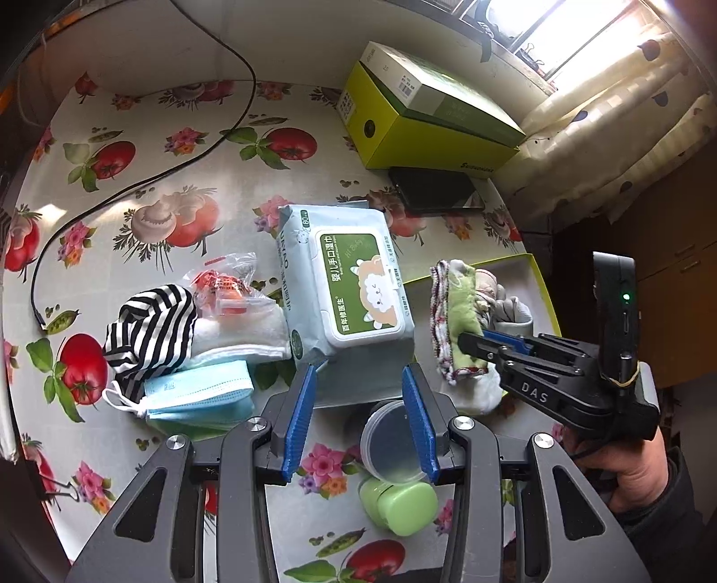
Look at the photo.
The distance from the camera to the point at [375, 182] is 13.2 inches.
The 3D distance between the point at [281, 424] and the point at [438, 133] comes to 14.0 inches.
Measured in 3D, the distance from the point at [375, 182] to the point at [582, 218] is 32.0 inches.
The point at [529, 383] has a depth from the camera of 5.4 inches.
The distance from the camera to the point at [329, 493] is 8.2 inches.
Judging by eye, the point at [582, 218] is 26.1 inches from the camera.
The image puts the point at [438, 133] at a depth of 11.6 inches.
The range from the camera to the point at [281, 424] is 3.1 inches.
